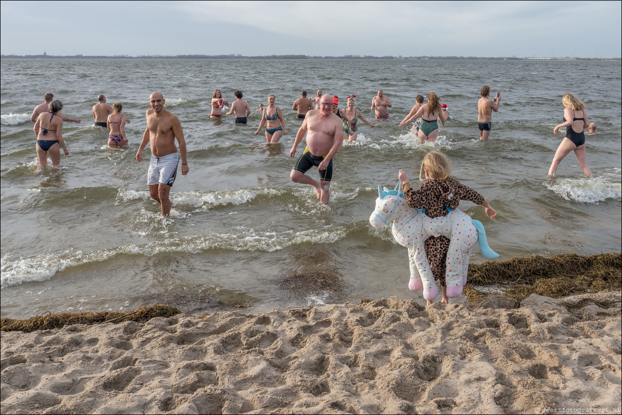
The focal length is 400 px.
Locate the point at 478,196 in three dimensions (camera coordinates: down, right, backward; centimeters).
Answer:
(-10, 154, -363)

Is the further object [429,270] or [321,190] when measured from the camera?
[321,190]

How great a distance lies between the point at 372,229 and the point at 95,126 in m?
12.0

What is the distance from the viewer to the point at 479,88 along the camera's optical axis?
106 ft

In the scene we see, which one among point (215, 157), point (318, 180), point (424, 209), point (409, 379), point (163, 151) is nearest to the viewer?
point (409, 379)

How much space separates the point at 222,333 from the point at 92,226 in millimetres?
4458

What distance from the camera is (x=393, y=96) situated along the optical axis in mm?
26297

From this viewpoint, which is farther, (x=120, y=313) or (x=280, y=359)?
(x=120, y=313)

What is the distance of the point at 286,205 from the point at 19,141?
452 inches

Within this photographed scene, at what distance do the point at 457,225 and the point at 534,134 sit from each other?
43.5 feet

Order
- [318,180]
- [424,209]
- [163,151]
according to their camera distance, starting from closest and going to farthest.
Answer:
1. [424,209]
2. [163,151]
3. [318,180]

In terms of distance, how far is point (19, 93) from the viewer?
25.9m

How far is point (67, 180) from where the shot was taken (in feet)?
30.3

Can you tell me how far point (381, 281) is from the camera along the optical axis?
493 centimetres

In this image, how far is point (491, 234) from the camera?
20.5 feet

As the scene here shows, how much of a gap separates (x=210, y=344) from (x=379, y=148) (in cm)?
996

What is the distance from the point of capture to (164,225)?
22.0ft

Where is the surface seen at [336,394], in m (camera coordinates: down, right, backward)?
(1.21, 0.17, -2.58)

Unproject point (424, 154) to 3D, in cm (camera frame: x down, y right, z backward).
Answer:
(-153, 330, -1159)

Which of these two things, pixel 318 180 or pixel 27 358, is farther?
pixel 318 180

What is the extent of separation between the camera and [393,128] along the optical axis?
50.0 feet

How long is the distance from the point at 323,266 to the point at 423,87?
1225 inches

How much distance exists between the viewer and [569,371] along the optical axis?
270 cm
